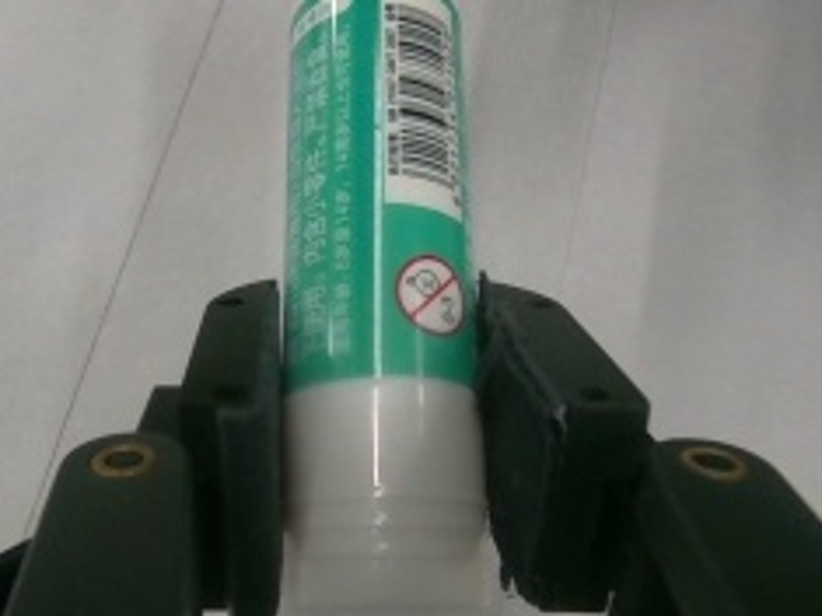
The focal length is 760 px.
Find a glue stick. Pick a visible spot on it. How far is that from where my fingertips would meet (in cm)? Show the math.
Where the fingertips would meet: at (358, 386), depth ≈ 10.8 cm
Glue stick: at (383, 484), depth ≈ 8.3 cm
Ahead = object depth - fingertip depth = 8.3 - 10.8 = -2.5 cm
Right of the fingertips ≈ 0.2 cm
Down from the fingertips ≈ 1.2 cm
Total distance = sqrt(ahead^2 + right^2 + down^2) = sqrt((-2.5)^2 + 0.2^2 + 1.2^2) = 2.8 cm
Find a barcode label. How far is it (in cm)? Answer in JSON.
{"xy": [421, 78], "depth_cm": 9.2}
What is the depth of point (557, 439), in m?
0.07
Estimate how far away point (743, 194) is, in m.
0.18
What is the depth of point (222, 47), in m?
0.18
